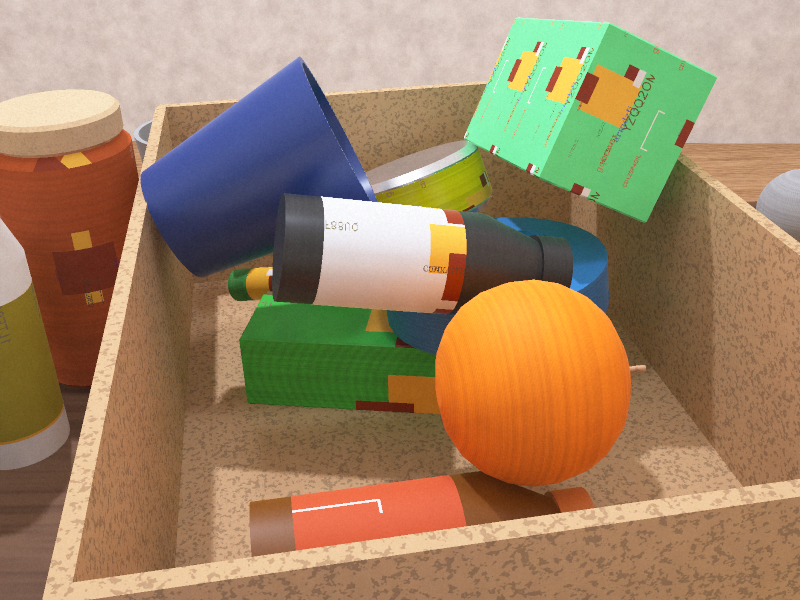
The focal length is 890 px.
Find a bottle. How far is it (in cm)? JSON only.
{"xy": [402, 255], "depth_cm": 34.8}
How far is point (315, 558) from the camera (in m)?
0.206
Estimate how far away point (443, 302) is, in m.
0.361
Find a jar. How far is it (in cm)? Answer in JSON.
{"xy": [68, 212], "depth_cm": 42.4}
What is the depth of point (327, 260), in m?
0.342
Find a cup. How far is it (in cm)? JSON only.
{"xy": [250, 172], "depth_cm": 38.2}
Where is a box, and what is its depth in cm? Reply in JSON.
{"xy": [590, 110], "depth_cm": 39.0}
